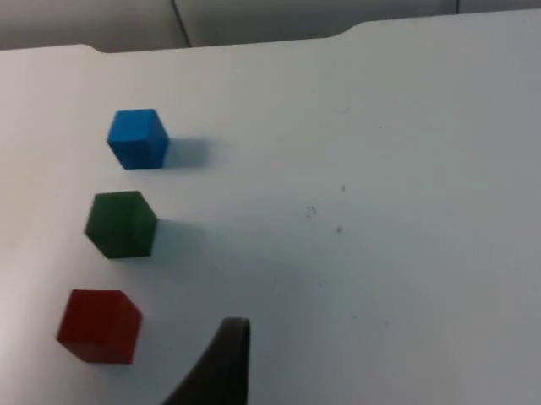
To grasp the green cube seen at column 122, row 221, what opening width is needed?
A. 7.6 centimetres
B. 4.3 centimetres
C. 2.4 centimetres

A.

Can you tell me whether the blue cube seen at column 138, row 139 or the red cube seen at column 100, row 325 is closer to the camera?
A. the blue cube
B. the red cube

B.

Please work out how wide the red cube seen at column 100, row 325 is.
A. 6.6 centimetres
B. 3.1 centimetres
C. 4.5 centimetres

A.

